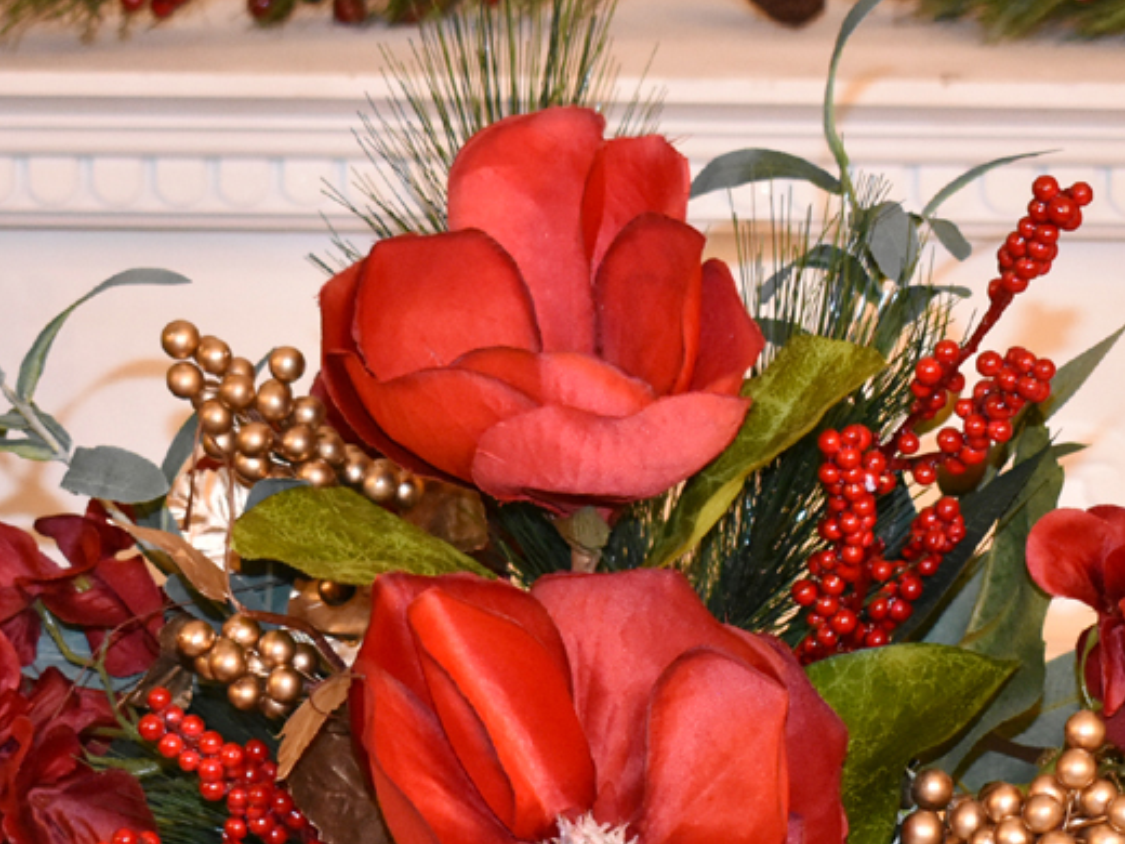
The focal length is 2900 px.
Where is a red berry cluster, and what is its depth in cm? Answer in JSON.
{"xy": [857, 552], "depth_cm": 111.6}
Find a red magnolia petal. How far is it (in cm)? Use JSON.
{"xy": [606, 449], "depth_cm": 100.9}
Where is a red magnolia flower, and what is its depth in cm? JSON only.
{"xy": [596, 819], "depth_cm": 101.4}
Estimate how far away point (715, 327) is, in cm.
106.9
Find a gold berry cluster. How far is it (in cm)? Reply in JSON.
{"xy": [271, 420], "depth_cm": 118.2}
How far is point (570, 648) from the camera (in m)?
1.007
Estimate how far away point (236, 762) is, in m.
1.116
